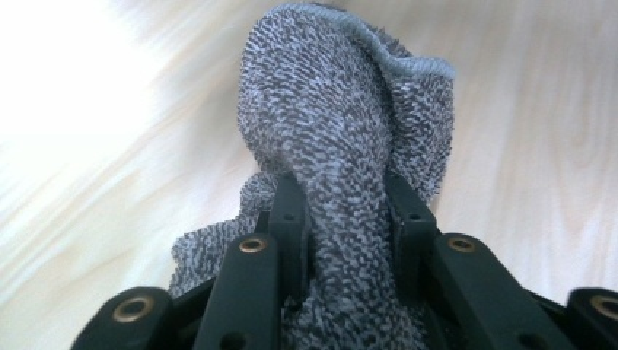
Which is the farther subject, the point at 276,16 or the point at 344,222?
the point at 276,16

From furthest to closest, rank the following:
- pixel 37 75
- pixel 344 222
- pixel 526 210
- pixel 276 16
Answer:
pixel 37 75 > pixel 526 210 > pixel 276 16 > pixel 344 222

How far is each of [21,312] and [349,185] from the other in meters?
0.129

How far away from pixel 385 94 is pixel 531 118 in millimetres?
124

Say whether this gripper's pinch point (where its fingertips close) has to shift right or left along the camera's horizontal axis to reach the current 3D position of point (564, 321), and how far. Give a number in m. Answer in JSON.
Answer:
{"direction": "right", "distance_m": 0.037}

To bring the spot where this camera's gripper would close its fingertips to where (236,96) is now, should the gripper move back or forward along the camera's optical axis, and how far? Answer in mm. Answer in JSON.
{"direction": "forward", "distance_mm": 53}

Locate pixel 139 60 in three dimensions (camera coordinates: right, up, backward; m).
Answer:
(-0.094, 0.064, -0.175)

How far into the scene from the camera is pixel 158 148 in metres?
0.149

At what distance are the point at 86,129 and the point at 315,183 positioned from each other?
0.135 m

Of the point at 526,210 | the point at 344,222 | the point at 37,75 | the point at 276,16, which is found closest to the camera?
the point at 344,222

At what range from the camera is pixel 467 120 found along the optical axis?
16.6 centimetres

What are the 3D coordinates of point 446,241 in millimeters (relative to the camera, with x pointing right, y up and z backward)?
(31, -15, -71)

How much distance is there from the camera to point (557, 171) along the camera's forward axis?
6.06 inches

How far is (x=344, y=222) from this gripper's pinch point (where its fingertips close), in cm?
3.9

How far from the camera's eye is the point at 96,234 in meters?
0.129

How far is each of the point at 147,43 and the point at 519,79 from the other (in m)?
0.218

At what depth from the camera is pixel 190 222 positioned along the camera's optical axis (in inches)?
5.22

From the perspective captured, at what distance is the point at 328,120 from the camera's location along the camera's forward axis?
8.1cm

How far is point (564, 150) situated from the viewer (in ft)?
0.526

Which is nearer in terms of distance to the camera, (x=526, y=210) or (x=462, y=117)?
(x=526, y=210)

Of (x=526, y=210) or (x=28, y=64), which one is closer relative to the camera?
(x=526, y=210)

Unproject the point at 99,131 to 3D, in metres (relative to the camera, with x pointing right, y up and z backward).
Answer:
(-0.101, 0.021, -0.152)

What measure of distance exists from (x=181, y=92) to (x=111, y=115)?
36 millimetres

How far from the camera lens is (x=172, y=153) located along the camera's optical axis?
148 millimetres

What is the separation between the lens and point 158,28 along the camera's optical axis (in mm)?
188

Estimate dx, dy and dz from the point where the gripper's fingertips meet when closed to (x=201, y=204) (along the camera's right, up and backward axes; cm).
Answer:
(-5.7, -0.6, -2.4)
